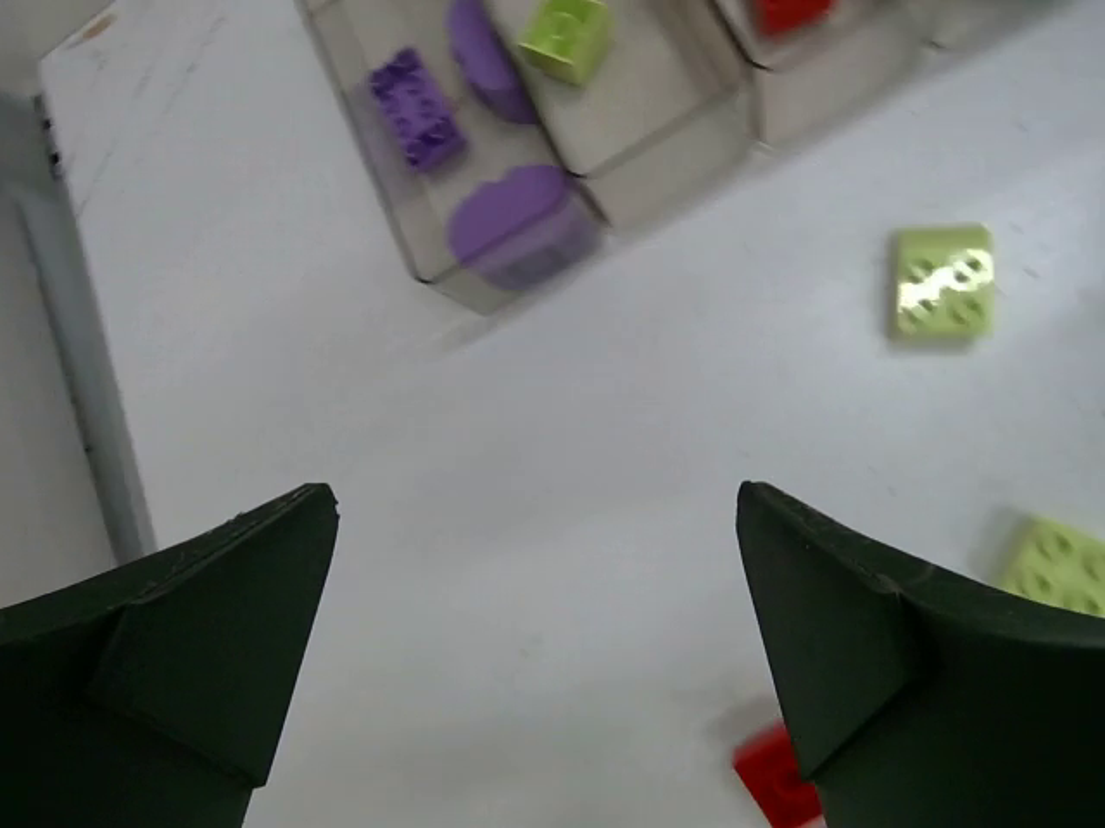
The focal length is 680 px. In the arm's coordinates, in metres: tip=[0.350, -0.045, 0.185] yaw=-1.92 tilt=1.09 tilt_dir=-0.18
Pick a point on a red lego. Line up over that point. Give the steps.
Red lego: at (765, 763)
Where the gripper would land: (661, 518)
Offset right in the picture ≈ 0.041 m
Offset up in the picture ≈ -0.096 m
Picture right, in the arm's axes = (cos(yaw), sin(yaw)) = (cos(-1.92), sin(-1.92)) = (-0.342, -0.940)
Picture up, in the arm's axes = (-sin(yaw), cos(yaw)) = (0.940, -0.342)
Move = offset right × picture right + offset up × picture up = 0.041 × (-0.342, -0.940) + (-0.096) × (0.940, -0.342) = (-0.104, -0.006) m
New position = tip + move = (0.350, -0.045) + (-0.104, -0.006) = (0.246, -0.051) m
Length of the move = √((-0.104)² + (-0.006)²) = 0.104 m
Already lined up (within 0.02 m)? 0.104 ≥ 0.02, so no
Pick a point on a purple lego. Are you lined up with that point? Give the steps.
Purple lego: at (408, 95)
Where the gripper would land: (661, 518)
Offset right in the picture ≈ -0.115 m
Offset up in the picture ≈ 0.213 m
Picture right, in the arm's axes = (cos(yaw), sin(yaw)) = (cos(-1.92), sin(-1.92)) = (-0.342, -0.940)
Picture up, in the arm's axes = (-sin(yaw), cos(yaw)) = (0.940, -0.342)
Move = offset right × picture right + offset up × picture up = -0.115 × (-0.342, -0.940) + 0.213 × (0.940, -0.342) = (0.240, 0.035) m
New position = tip + move = (0.350, -0.045) + (0.240, 0.035) = (0.590, -0.010) m
Length of the move = √(0.240² + 0.035²) = 0.243 m
Lined up (within 0.02 m)? 0.243 ≥ 0.02, so no
